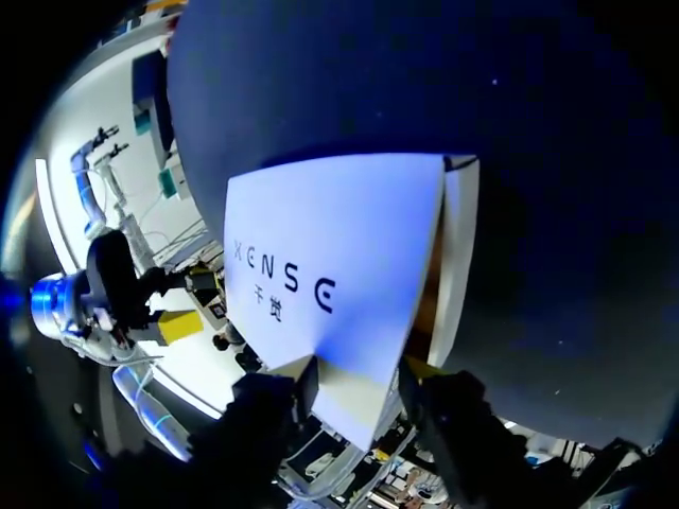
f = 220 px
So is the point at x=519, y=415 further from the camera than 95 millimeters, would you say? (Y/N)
Y.
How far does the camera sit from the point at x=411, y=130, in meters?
0.092
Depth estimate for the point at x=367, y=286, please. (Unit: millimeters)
85
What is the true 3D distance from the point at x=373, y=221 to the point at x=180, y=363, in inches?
141.7
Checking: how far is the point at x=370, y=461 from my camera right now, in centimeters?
157.6
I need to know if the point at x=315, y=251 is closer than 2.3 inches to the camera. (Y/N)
N.
